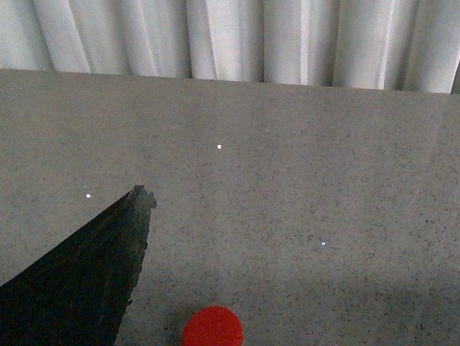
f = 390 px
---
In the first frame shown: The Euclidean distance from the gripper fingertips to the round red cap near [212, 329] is 17.7 cm.
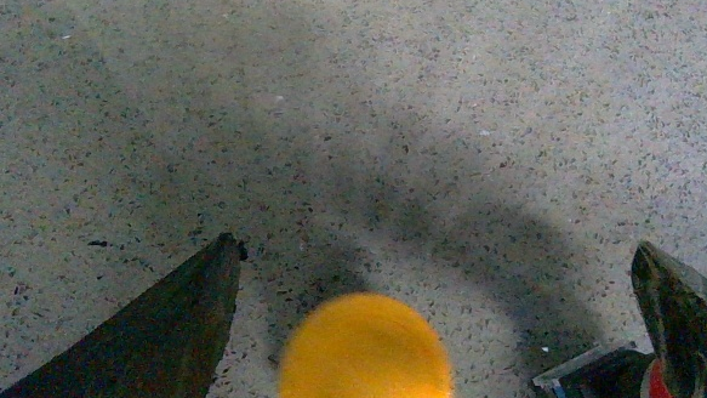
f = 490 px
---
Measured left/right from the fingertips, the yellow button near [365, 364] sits 1.4 cm left.
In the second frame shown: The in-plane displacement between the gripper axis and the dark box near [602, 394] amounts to 5.4 cm right and 6.2 cm down.
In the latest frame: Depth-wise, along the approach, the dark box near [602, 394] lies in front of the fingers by 0.9 cm.
